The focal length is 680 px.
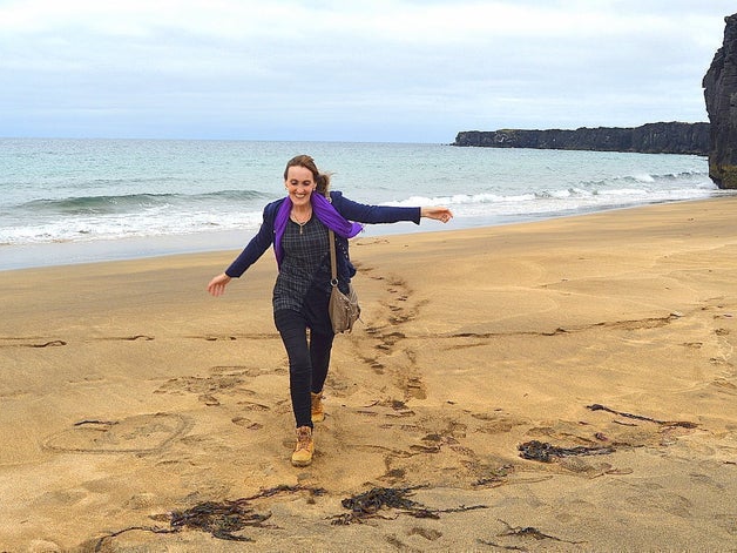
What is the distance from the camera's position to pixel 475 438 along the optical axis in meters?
3.76

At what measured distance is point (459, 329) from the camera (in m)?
6.07

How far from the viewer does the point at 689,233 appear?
13.2 metres

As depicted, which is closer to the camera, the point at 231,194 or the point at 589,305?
the point at 589,305

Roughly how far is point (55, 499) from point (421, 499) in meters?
1.64

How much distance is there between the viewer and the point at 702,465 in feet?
10.6

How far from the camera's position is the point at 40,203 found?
23067 millimetres

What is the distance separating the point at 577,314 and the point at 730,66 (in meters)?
33.8

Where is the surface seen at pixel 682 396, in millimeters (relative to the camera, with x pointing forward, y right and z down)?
(4320, 2002, 763)

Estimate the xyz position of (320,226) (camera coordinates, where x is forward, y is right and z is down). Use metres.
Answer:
(3.73, -0.26, -0.28)

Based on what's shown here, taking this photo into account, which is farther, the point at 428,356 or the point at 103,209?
the point at 103,209

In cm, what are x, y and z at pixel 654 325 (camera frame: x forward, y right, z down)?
(590, 249, 43)

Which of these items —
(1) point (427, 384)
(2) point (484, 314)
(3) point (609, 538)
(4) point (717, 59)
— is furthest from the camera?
(4) point (717, 59)

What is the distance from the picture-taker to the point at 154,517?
2.90m

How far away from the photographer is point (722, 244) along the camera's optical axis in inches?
420

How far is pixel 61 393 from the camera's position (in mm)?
4557

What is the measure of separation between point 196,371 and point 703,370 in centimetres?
363

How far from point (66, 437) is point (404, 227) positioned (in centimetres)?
1386

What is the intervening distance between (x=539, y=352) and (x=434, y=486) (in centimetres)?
245

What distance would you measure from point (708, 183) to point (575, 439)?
4188 centimetres

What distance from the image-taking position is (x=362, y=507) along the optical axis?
2954 mm

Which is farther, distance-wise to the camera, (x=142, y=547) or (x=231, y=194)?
(x=231, y=194)

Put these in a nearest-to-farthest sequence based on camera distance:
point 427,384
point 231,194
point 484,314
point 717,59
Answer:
point 427,384 → point 484,314 → point 231,194 → point 717,59
